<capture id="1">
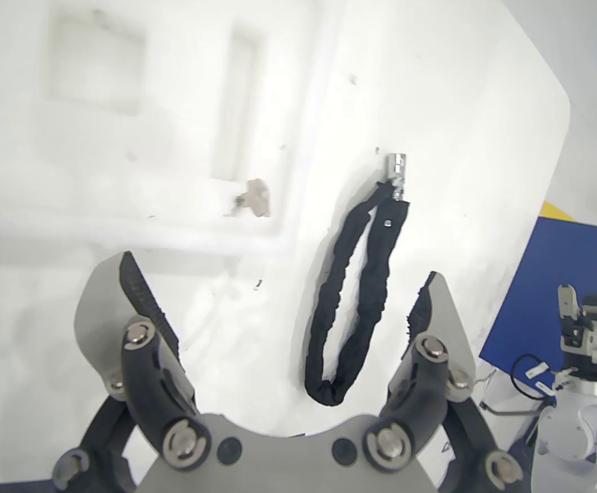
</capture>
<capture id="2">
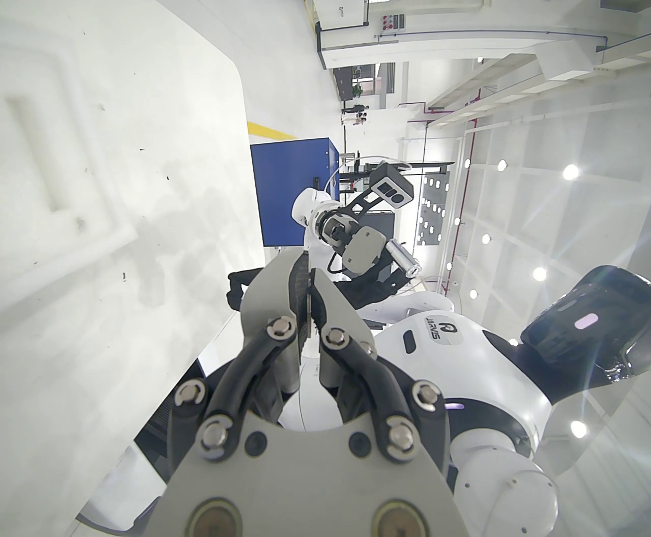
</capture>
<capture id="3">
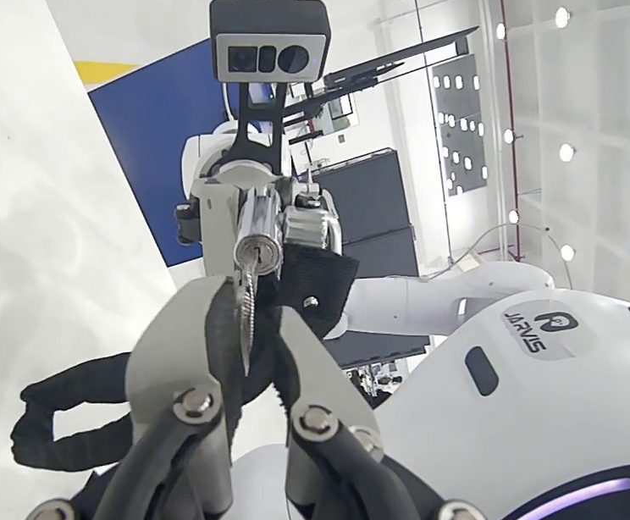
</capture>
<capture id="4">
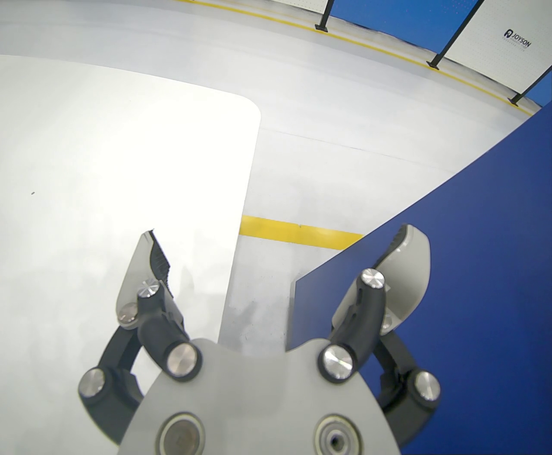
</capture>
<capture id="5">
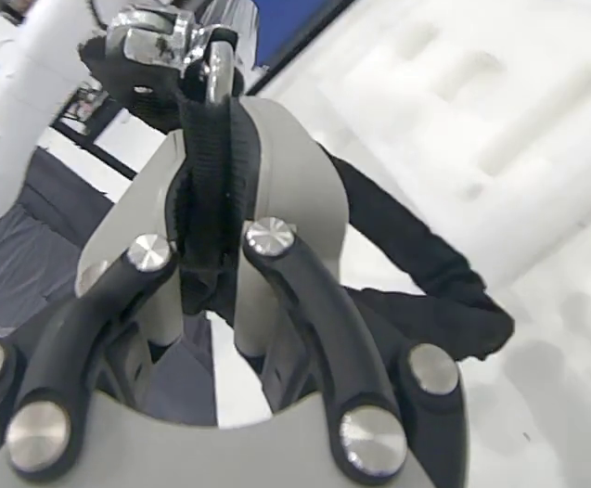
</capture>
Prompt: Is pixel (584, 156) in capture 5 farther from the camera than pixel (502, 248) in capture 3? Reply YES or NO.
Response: NO.

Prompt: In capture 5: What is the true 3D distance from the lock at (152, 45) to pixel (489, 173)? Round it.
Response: Around 27cm.

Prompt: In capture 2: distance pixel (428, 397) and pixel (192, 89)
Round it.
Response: Around 59cm.

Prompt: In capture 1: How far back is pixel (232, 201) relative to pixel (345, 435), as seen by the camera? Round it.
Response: Around 16cm.

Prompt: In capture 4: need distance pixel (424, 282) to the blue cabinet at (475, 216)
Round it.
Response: Around 17cm.

